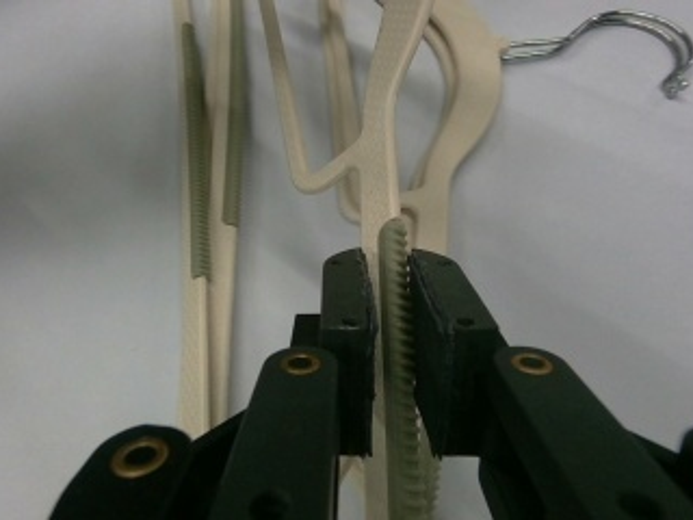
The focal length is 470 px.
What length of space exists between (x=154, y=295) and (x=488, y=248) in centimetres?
12.0

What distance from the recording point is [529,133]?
0.620ft

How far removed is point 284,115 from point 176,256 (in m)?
0.077

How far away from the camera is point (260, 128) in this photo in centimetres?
20.5

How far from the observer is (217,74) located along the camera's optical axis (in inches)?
8.71

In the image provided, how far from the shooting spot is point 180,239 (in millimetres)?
181

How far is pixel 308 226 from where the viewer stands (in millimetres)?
178

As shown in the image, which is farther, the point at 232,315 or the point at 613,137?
the point at 613,137

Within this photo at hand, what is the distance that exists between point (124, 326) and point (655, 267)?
0.599 ft

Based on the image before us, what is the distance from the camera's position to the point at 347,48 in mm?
225

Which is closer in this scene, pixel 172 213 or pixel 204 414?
pixel 204 414

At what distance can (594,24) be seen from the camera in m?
0.216

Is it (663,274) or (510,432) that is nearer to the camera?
(510,432)

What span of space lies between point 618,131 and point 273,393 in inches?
7.18

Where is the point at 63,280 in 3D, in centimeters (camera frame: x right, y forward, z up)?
(-10.7, 17.8, -0.8)

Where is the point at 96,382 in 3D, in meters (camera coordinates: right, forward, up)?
(-0.083, 0.156, -0.041)

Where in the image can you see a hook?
[609, 18]

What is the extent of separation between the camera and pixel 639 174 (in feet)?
0.571
